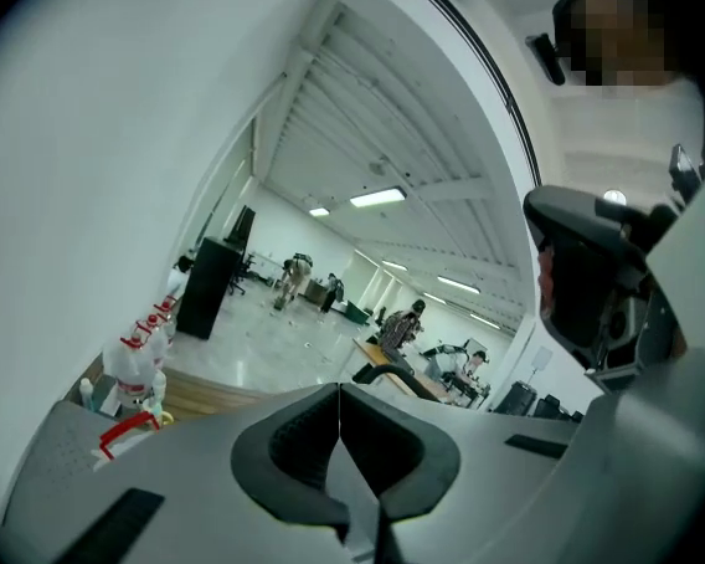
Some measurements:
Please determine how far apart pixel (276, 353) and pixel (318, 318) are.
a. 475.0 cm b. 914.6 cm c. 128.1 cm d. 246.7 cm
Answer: d. 246.7 cm
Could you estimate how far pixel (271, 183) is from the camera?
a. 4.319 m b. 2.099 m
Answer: a. 4.319 m
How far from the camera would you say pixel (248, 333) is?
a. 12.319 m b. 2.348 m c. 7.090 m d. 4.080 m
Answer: b. 2.348 m
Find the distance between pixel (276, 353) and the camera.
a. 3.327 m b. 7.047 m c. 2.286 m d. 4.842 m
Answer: c. 2.286 m
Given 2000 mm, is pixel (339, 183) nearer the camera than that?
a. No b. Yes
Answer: a. No
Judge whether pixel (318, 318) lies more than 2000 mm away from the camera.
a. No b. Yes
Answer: b. Yes
